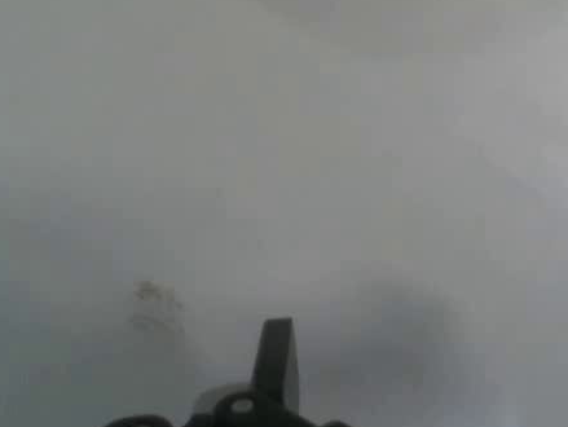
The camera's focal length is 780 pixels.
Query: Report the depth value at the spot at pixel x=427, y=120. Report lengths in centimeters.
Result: about 28.2 cm
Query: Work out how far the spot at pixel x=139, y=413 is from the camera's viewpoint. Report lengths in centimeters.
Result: about 29.3 cm
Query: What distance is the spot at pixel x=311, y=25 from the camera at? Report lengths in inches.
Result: about 11.1 in
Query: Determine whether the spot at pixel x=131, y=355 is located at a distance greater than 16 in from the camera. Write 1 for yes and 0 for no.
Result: 0
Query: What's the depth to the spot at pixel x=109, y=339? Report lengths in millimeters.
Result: about 293 mm
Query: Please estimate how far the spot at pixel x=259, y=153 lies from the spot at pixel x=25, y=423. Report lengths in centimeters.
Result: about 13.2 cm
